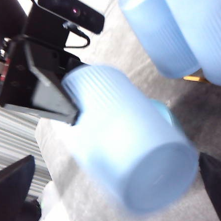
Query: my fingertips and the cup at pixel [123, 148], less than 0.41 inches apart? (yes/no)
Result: no
